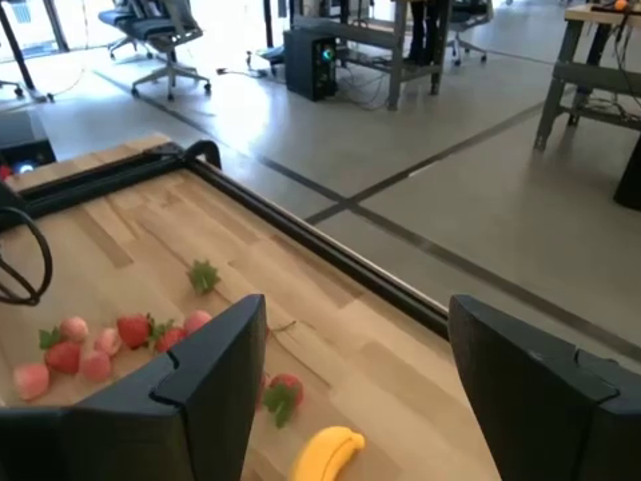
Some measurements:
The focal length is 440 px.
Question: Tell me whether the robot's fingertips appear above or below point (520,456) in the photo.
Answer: above

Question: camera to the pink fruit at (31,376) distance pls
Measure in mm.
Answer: 397 millimeters

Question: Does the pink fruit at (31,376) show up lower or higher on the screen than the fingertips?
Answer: lower

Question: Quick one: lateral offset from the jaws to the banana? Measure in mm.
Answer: left by 11 millimeters

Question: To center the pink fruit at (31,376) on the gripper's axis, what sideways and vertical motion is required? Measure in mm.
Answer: left by 285 millimeters; down by 203 millimeters

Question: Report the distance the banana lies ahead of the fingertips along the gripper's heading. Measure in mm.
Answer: 161 millimeters

